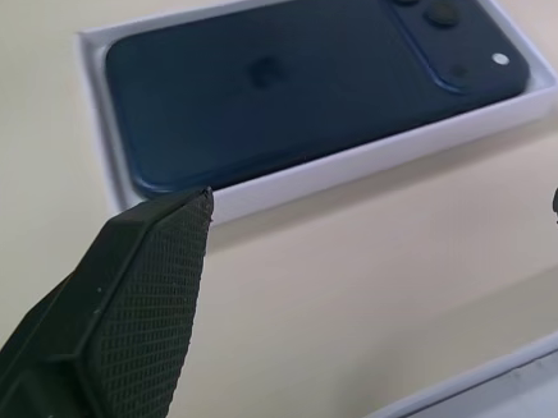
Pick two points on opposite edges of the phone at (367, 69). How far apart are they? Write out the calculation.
Physical size ≈ 16.5 cm
Endpoints: (117, 124), (509, 39)
Apparent size = √((509 - 117)² + (124 - 39)²) = 401 px
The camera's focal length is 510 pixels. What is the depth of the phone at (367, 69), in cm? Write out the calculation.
Depth = focal length × physical size / apparent size = 510 × 16.5 / 401 = 21.0 cm
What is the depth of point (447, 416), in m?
0.14
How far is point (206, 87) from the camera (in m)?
0.20
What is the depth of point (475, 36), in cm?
21.9
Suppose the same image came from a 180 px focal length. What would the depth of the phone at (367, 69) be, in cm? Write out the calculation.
Depth = focal length × physical size / apparent size = 180 × 16.5 / 401 = 7.4 cm
